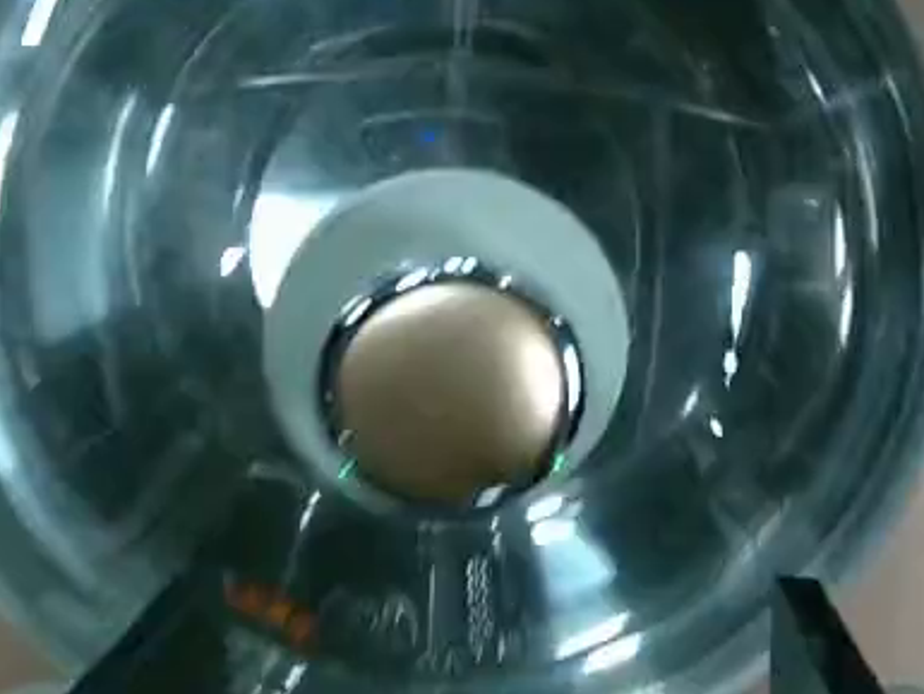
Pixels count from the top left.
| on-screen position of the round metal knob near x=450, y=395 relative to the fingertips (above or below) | above |
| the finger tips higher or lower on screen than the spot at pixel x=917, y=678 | higher |
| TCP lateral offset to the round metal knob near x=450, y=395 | left 0.8 cm |
